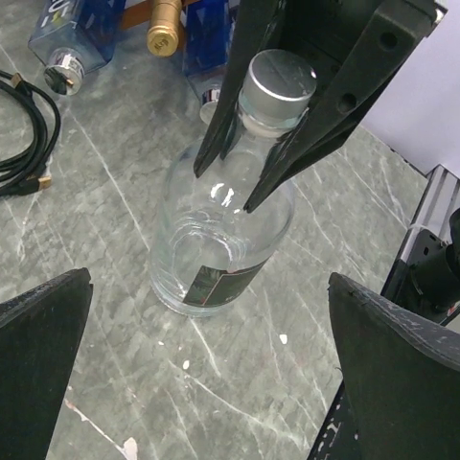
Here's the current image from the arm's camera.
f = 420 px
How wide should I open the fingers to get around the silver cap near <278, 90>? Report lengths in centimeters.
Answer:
3.1 cm
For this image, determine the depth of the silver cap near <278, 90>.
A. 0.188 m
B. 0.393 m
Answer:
A.
